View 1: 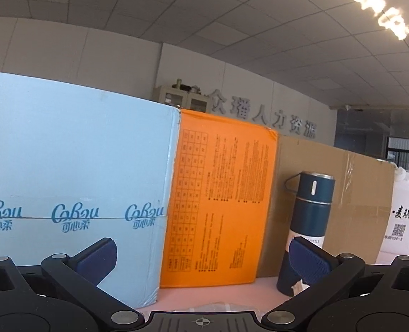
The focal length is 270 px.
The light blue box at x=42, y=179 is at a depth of 0.23 m.
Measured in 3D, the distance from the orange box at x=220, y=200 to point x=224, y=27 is 3.27 m.
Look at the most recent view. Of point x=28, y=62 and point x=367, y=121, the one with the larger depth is point x=367, y=121.
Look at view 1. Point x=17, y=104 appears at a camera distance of 0.20 m.
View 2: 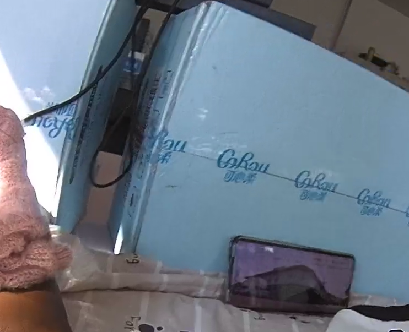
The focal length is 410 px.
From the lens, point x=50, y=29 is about 0.33 m away.
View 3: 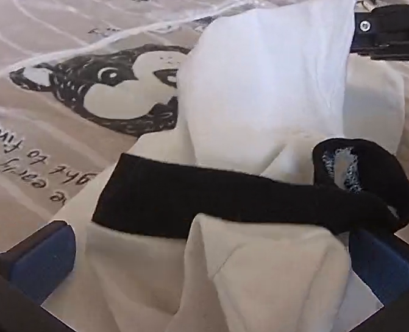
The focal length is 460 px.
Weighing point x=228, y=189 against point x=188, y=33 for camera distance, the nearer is point x=228, y=189.
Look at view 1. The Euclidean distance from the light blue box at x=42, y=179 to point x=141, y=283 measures 0.18 m.
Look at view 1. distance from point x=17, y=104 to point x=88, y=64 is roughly 3.73 m
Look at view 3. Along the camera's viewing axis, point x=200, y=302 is 0.13 m out.
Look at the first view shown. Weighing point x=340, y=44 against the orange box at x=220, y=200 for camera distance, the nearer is the orange box at x=220, y=200.
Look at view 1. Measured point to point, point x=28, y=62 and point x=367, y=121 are 6.68 m apart.
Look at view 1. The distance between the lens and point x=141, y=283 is 0.31 m.
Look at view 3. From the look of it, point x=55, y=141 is 0.22 m from the camera.
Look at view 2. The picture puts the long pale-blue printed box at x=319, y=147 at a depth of 0.40 m.
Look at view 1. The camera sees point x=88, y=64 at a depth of 3.34 m.
